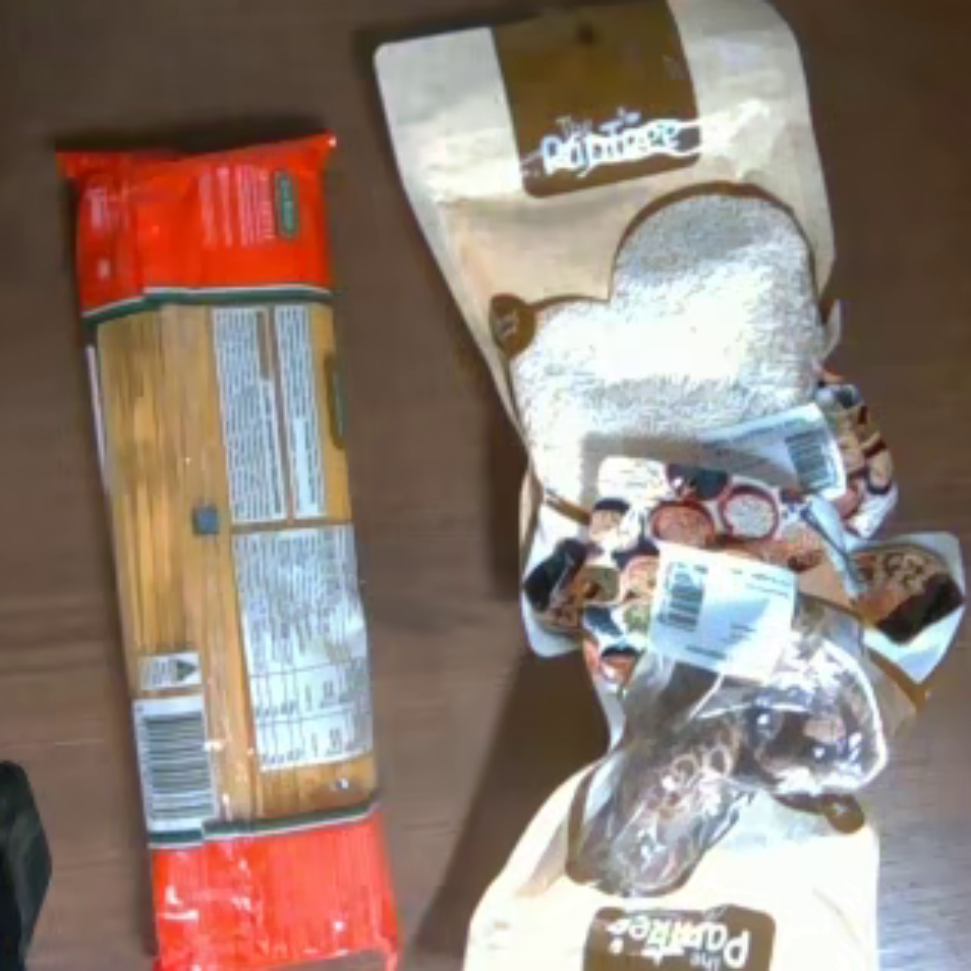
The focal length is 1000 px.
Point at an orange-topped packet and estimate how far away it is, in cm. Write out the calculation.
Pixel: (200, 227)
Opposite edges: (118, 571), (352, 551)
Size in pixels = sqrt((352 - 118)^2 + (571 - 551)^2) = 235 px
Real size: about 8.0 cm
Depth = focal length * real size / size in pixels = 1000 * 8.0 / 235 = 34.0 cm
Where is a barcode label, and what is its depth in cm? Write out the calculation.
Pixel: (172, 758)
Opposite edges: (167, 700), (182, 827)
Size in pixels = sqrt((182 - 167)^2 + (827 - 700)^2) = 128 px
Real size: about 4.3 cm
Depth = focal length * real size / size in pixels = 1000 * 4.3 / 128 = 33.6 cm
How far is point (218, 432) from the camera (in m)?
0.337
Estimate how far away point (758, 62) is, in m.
0.377
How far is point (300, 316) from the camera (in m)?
0.348
